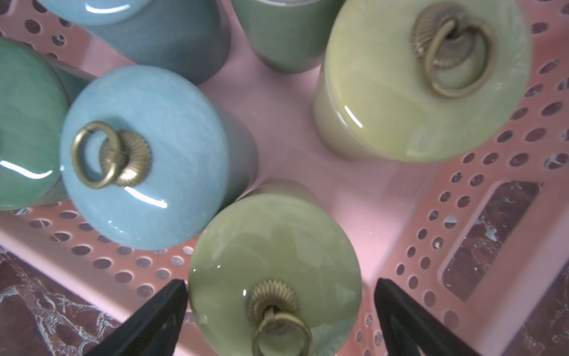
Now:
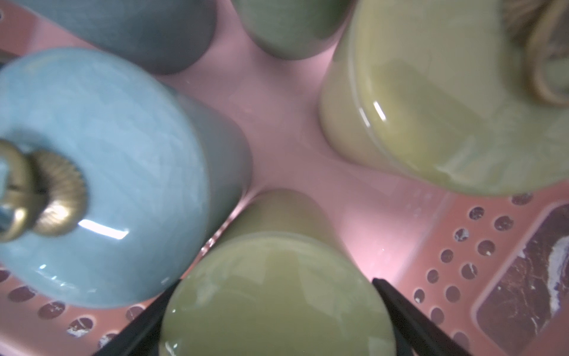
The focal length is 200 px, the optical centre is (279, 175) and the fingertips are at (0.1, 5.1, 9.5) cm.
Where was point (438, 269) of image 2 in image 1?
[415, 245]
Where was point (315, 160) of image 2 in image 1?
[312, 157]
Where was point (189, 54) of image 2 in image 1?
[209, 69]
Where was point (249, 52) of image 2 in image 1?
[256, 68]
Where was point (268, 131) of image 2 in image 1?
[271, 132]
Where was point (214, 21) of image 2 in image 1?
[228, 44]
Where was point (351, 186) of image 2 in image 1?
[343, 180]
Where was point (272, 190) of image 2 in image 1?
[274, 180]
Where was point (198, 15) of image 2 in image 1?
[217, 40]
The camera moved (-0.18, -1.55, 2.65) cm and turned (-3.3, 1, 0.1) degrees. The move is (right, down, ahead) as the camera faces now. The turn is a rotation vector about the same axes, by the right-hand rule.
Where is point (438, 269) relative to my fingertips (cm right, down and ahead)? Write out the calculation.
Same point in image 1: (415, 245)
Lens distortion: small
Without the rotation = (415, 245) rotated by (3.3, -1, -0.1) degrees = (408, 231)
Disparity in y = 231 - 269 = -38 px
Pixels from centre = 231 - 175 = 56 px
Depth = (focal length * move down - pixels from centre * move ahead) / disparity = (200 * (-1.55) - 56 * 2.65) / (-38) = (-310 - 148.4) / (-38) = -458.4 / (-38) = 12.1 cm
Right of the camera ≈ 9.6 cm
Down from the camera ≈ 5.3 cm
From the fingertips = (right, down, depth) - fingertips = (9.6, 5.3, 12.1) - (0.1, 5.1, 9.5) = (9.5, 0.2, 2.6) cm
Is that point where the fingertips would close? no
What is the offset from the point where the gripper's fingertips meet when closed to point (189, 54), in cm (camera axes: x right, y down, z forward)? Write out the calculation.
Same point in image 1: (209, 69)
Lens distortion: small, but non-square pixels can throw off triangulation
Estimated depth ≈ 12.8 cm
Right of the camera ≈ -5.8 cm
Down from the camera ≈ -7.2 cm
From the fingertips = (right, down, depth) - fingertips = (-5.8, -7.2, 12.8) - (0.1, 5.1, 9.5) = (-5.9, -12.3, 3.3) cm
Is that point where the fingertips would close? no
